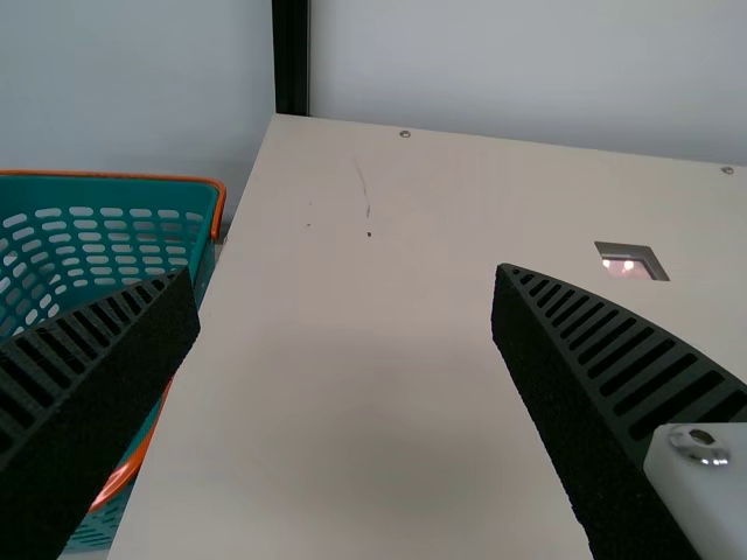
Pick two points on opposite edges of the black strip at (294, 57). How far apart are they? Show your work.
Real span ≈ 3.9 cm
Opposite edges: (274, 57), (308, 57)
Span in pixels = 308 − 274 = 34 px
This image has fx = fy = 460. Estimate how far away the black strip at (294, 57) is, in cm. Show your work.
Distance = focal length × real span / span in pixels = 460 × 3.9 / 34 = 52.8 cm
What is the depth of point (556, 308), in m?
0.103
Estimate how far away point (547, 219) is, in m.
0.480
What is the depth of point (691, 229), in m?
0.499
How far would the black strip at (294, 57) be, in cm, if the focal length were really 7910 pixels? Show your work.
Distance = focal length × real span / span in pixels = 7910 × 3.9 / 34 = 907.3 cm
